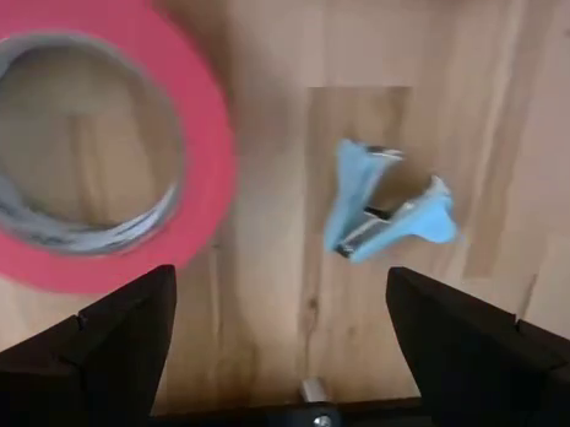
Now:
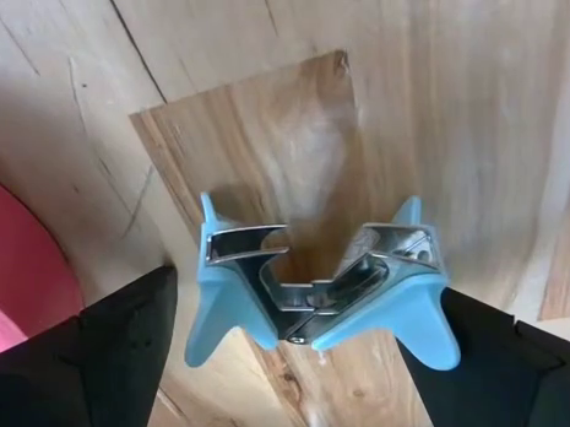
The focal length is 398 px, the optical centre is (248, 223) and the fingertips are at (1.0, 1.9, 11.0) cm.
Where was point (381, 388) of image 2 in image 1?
[366, 328]
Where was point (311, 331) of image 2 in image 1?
[364, 238]
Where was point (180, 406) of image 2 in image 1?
[224, 323]
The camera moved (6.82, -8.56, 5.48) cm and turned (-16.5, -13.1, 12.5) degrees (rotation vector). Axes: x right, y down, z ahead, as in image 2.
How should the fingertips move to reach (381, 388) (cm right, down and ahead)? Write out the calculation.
Same point in image 1: (366, 328)
Lens distortion: small
With the camera's turn undone = (366, 328) rotated by (16.5, 13.1, -12.5) degrees = (479, 176)
Shift in y = 176 − 388 = -212 px
Pixels from centre = 176 − 223 = -47 px
Depth = (focal length × move down − pixels from centre × move ahead) ÷ shift = (398 × (-8.56) − (-47) × 5.48) ÷ (-212) = (-3406.88 − (-257.56)) ÷ (-212) = -3149.32 ÷ (-212) = 14.9 cm
Right of the camera = (x − centre x) × depth ÷ focal length = (381 − 248) × 14.9 ÷ 398 = 5.0 cm
Down from the camera = (y − centre y) × depth ÷ focal length = (388 − 223) × 14.9 ÷ 398 = 6.2 cm
Offset = (right, down, depth) − fingertips = (5.0, 6.2, 14.9) − (1.0, 1.9, 11.0) = (4.0, 4.3, 3.9) cm
Would closing now pinch that exact spot? no
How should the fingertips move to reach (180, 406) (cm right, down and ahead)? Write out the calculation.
Same point in image 1: (224, 323)
Lens distortion: small
With the camera's turn undone = (224, 323) rotated by (16.5, 13.1, -12.5) degrees = (325, 200)
Shift in y = 200 − 406 = -206 px
Pixels from centre = 200 − 223 = -23 px
Depth = (focal length × move down − pixels from centre × move ahead) ÷ shift = (398 × (-8.56) − (-23) × 5.48) ÷ (-206) = (-3406.88 − (-126.04)) ÷ (-206) = -3280.84 ÷ (-206) = 15.9 cm
Right of the camera = (x − centre x) × depth ÷ focal length = (180 − 248) × 15.9 ÷ 398 = -2.7 cm
Down from the camera = (y − centre y) × depth ÷ focal length = (406 − 223) × 15.9 ÷ 398 = 7.3 cm
Offset = (right, down, depth) − fingertips = (-2.7, 7.3, 15.9) − (1.0, 1.9, 11.0) = (-3.7, 5.4, 4.9) cm
Would closing now pinch that exact spot? no
